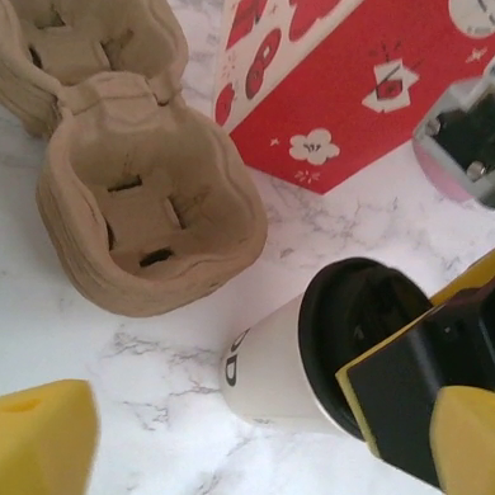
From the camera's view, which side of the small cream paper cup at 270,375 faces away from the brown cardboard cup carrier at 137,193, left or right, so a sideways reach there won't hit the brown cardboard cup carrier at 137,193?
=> right
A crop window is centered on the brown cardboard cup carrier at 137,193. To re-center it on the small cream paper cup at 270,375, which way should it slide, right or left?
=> right
